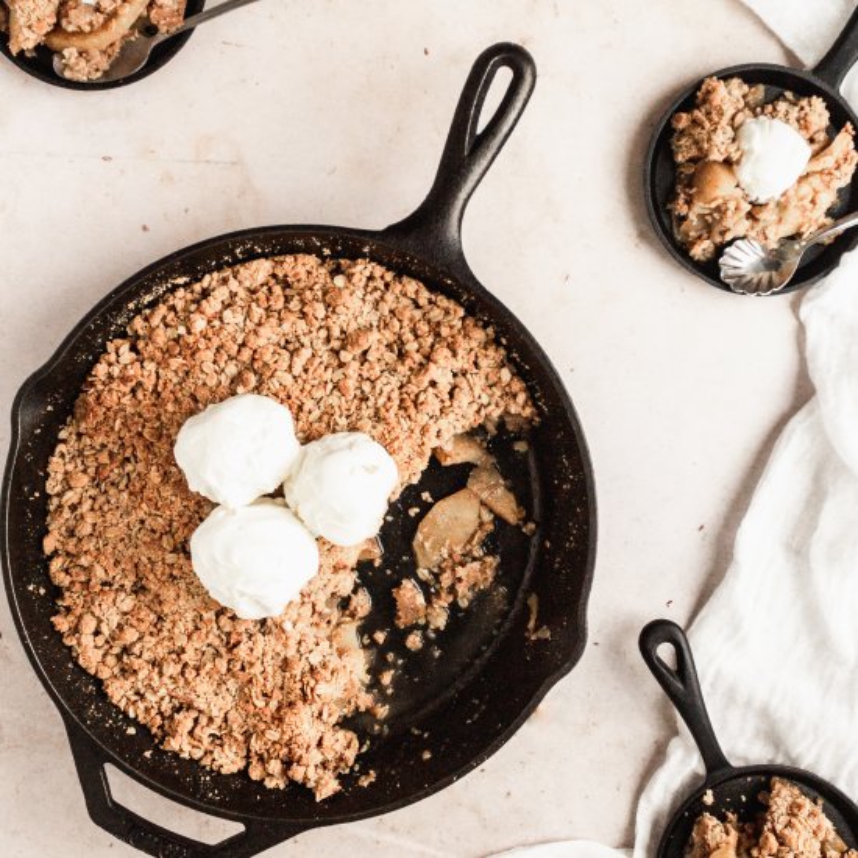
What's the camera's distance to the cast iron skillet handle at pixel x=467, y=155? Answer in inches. The cast iron skillet handle at pixel x=467, y=155 is at a depth of 30.3 in.
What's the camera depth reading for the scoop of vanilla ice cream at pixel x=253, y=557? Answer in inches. The distance from the camera to the scoop of vanilla ice cream at pixel x=253, y=557 is 30.6 in.
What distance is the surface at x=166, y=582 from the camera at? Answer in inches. The camera is separated from the surface at x=166, y=582 by 32.1 in.
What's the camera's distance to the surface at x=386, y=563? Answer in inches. Measured from the camera, the surface at x=386, y=563 is 33.8 in away.
